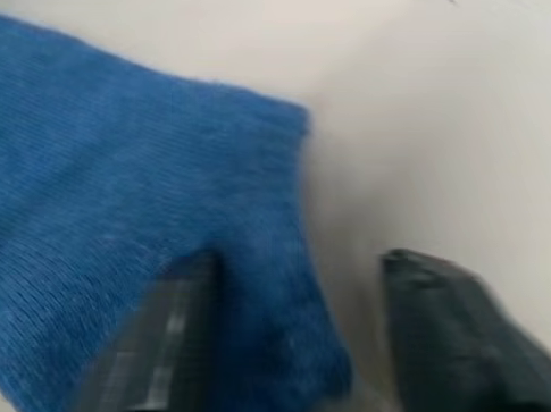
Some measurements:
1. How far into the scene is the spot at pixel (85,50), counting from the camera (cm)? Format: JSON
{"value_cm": 12.7}
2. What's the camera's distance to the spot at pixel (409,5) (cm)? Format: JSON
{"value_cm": 14.8}
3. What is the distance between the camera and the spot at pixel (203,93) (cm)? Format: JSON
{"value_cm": 11.8}
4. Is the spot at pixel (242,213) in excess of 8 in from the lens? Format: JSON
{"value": false}
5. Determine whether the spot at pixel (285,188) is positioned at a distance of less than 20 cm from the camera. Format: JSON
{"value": true}
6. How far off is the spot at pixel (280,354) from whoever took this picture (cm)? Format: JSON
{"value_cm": 8.5}
